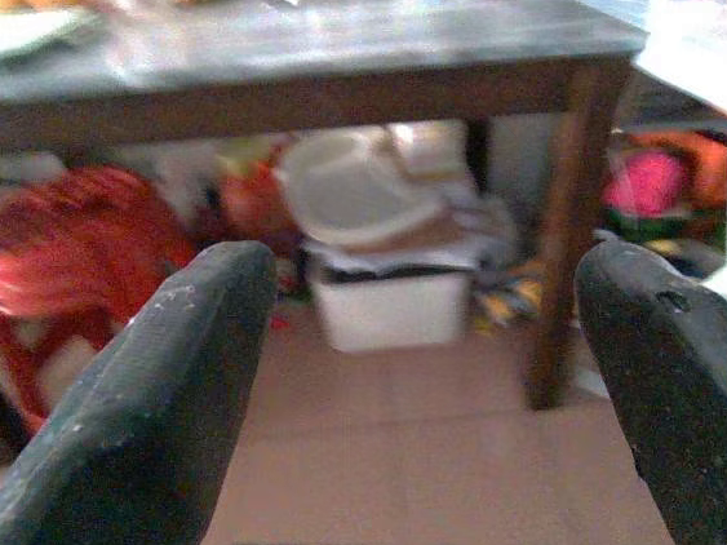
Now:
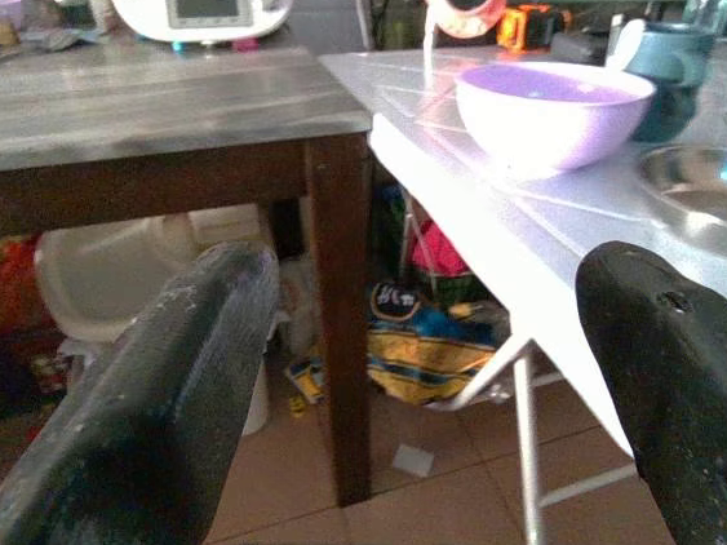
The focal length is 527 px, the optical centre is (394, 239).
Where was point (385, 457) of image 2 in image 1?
[568, 376]
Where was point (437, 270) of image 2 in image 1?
[632, 209]
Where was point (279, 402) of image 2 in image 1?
[467, 319]
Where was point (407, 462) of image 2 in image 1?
[591, 384]
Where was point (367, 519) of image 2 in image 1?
[555, 423]
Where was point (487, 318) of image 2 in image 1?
[688, 253]
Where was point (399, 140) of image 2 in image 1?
[691, 51]
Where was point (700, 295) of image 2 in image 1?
on the gripper
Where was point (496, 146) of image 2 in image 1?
out of view
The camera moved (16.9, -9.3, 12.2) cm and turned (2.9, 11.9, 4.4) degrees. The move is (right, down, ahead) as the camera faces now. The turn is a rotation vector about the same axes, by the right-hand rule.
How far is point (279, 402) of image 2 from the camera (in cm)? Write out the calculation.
Same point in image 1: (467, 319)
Lens distortion: small
With the camera's turn undone = (467, 319) rotated by (-2.9, -11.9, -4.4) degrees = (364, 344)
Shift in x = 364 − 279 = 85 px
Pixels from centre = 364 − 394 = -30 px
Depth = (focal length × move right − pixels from centre × move ahead) ÷ shift = (527 × 16.9 − (-30) × 12.2) ÷ 85 = (8906.3 − (-366)) ÷ 85 = 9272.3 ÷ 85 = 109.1 cm
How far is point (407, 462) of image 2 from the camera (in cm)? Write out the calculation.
Same point in image 1: (591, 384)
Lens distortion: small
With the camera's turn undone = (591, 384) rotated by (-2.9, -11.9, -4.4) degrees = (486, 393)
Shift in x = 486 − 407 = 79 px
Pixels from centre = 486 − 394 = 92 px
Depth = (focal length × move right − pixels from centre × move ahead) ÷ shift = (527 × 16.9 − 92 × 12.2) ÷ 79 = (8906.3 − 1122.4) ÷ 79 = 7783.9 ÷ 79 = 98.5 cm
